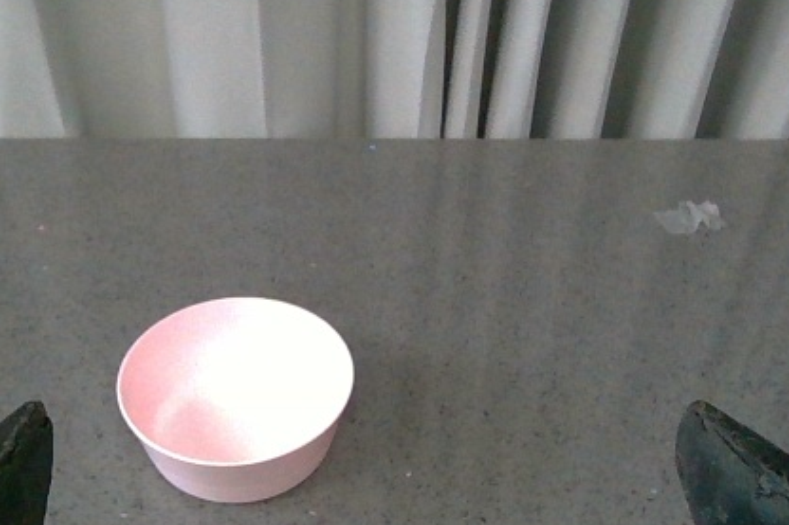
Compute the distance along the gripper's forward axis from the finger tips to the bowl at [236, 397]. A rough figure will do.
26 centimeters
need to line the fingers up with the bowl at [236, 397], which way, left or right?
left
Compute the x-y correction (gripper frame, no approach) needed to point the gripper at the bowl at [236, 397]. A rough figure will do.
5 centimeters left, 22 centimeters down
